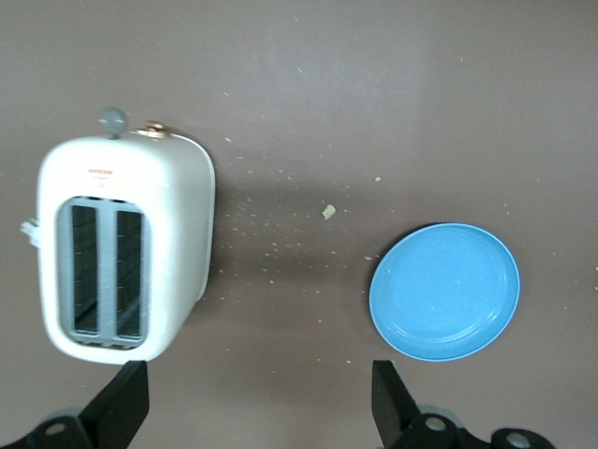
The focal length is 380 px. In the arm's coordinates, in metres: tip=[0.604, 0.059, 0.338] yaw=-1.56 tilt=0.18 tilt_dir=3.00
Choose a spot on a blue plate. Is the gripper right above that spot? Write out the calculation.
Blue plate: at (445, 286)
Spot straight below the gripper: (284, 201)
Offset right in the picture ≈ 0.217 m
Offset up in the picture ≈ -0.120 m
Picture right, in the arm's axes = (cos(yaw), sin(yaw)) = (cos(-1.56), sin(-1.56)) = (0.011, -1.000)
Picture up, in the arm's axes = (-sin(yaw), cos(yaw)) = (1.000, 0.011)
Move = offset right × picture right + offset up × picture up = 0.217 × (0.011, -1.000) + (-0.120) × (1.000, 0.011) = (-0.118, -0.218) m
Goal = tip + move = (0.604, 0.059) + (-0.118, -0.218) = (0.486, -0.159) m
Length of the move = √((-0.118)² + (-0.218)²) = 0.248 m
Lined up (within 0.02 m)? 0.248 ≥ 0.02, so no
